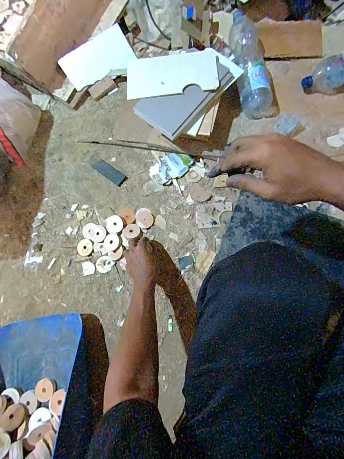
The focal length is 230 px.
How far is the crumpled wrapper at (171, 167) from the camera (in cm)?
73.7
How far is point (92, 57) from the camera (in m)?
0.794
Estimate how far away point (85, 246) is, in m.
0.721
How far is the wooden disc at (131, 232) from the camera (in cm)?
70.3
